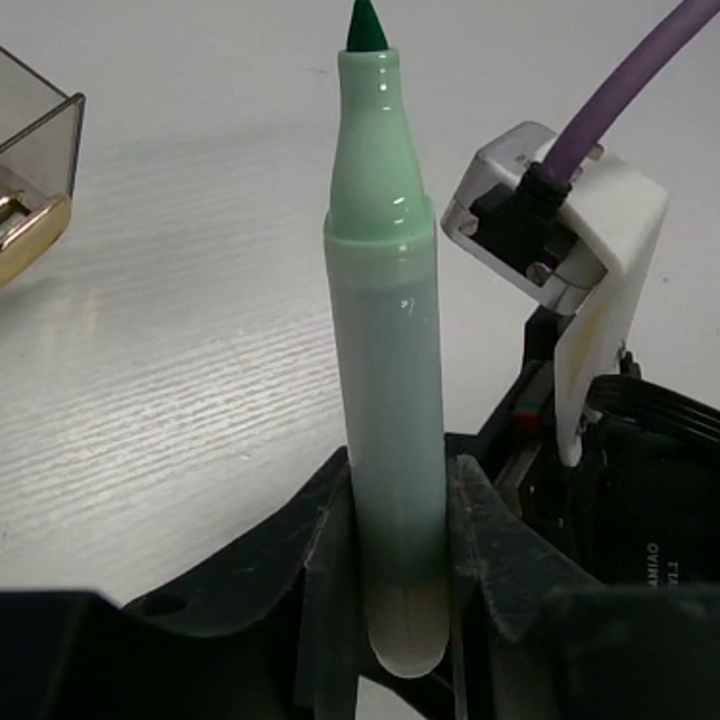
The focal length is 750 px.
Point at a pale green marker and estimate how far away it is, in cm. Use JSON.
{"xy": [379, 221], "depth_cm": 9.1}
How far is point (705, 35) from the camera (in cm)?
59.3
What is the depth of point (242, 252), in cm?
32.1
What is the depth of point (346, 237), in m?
0.092
